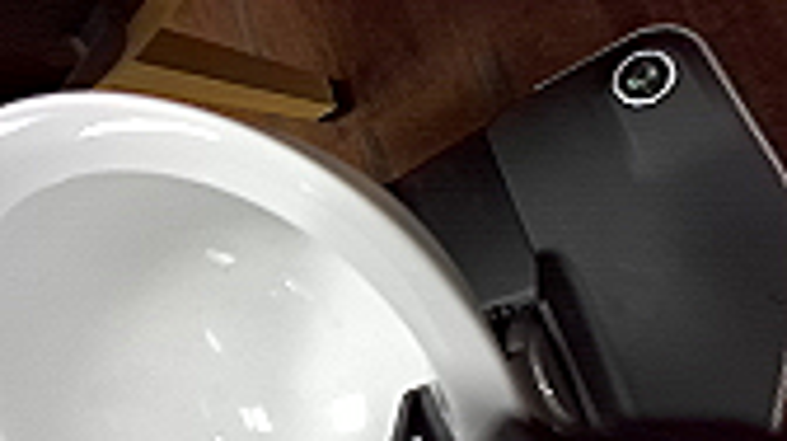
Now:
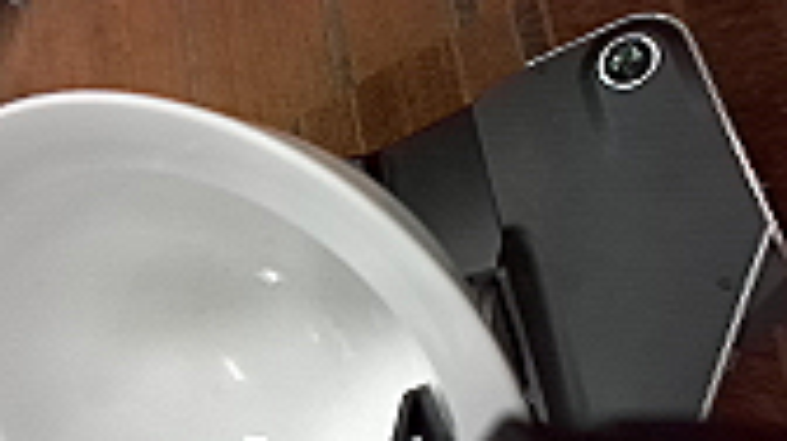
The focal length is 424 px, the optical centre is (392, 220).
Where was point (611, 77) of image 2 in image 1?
[628, 95]
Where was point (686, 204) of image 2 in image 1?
[725, 218]
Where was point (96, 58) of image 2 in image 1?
hidden
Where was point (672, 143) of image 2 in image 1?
[701, 157]
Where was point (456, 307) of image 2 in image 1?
on the gripper
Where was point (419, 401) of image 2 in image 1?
on the gripper
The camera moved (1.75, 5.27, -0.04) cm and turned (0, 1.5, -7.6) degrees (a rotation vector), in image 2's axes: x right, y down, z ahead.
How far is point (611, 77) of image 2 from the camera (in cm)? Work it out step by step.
In image 1: (628, 95)
Lens distortion: small
Without the rotation = (628, 95) rotated by (0, -1.5, 7.6) degrees = (628, 128)
Parallax in y = 128 - 77 = 51 px
Pixels from centre = 128 - 220 = -92 px
Depth = (focal length × move down - pixels from centre × move ahead) / parallax = (424 × 5.27 - (-92) × (-0.04)) / 51 = (2234.48 - 3.68) / 51 = 2230.8 / 51 = 43.7 cm
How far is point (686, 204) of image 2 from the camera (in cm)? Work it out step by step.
In image 1: (725, 218)
Lens distortion: small
Without the rotation = (725, 218) rotated by (0, -1.5, 7.6) degrees = (705, 261)
Parallax in y = 261 - 204 = 57 px
Pixels from centre = 261 - 220 = 41 px
Depth = (focal length × move down - pixels from centre × move ahead) / parallax = (424 × 5.27 - 41 × (-0.04)) / 57 = (2234.48 - (-1.64)) / 57 = 2236.12 / 57 = 39.2 cm
